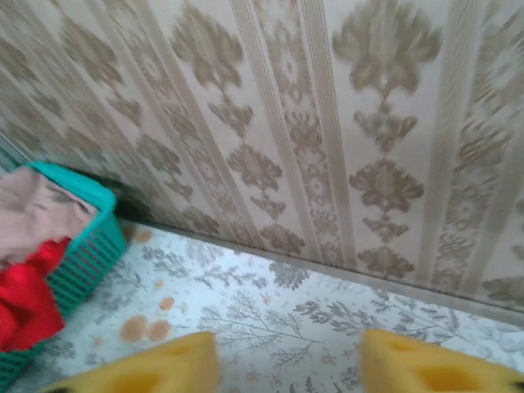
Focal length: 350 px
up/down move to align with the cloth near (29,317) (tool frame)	down by 20.5cm
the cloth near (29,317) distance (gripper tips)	43.3cm
